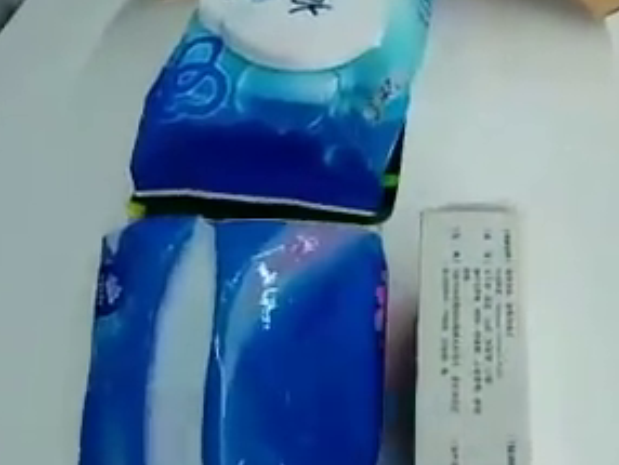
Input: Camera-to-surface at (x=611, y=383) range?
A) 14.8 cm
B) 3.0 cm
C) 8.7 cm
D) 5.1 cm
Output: A)
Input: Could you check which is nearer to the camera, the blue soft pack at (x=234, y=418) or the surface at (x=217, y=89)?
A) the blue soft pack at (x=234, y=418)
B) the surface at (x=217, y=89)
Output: A)
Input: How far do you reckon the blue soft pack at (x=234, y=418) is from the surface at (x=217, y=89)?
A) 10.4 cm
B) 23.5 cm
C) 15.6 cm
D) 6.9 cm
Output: A)
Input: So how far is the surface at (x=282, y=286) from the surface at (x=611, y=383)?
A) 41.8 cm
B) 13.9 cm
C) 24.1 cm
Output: B)
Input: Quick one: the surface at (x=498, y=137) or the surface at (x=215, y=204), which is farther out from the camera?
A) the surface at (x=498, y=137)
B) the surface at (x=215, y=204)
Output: A)
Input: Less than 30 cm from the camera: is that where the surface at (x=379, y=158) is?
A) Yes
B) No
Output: A)
